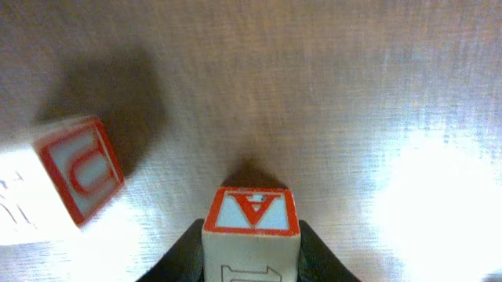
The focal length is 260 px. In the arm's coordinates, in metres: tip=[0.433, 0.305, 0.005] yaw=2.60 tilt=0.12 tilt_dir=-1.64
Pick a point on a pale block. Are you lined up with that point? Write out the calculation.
Pale block: pixel (252, 228)
Spot straight below the gripper: (248, 233)
Offset right in the image ≈ 0.002 m
Offset up in the image ≈ 0.015 m
Image right, in the arm's axes = (cos(yaw), sin(yaw)) = (cos(2.60), sin(2.60)) = (-0.857, 0.516)
Image up, in the arm's axes = (-sin(yaw), cos(yaw)) = (-0.516, -0.857)
Move = offset right × image right + offset up × image up = 0.002 × (-0.857, 0.516) + 0.015 × (-0.516, -0.857) = (-0.009, -0.012) m
Goal = tip + move = (0.433, 0.305) + (-0.009, -0.012) = (0.424, 0.293) m
Distance to move = √((-0.009)² + (-0.012)²) = 0.015 m
Lined up (within 0.02 m)? 0.015 < 0.02, so yes
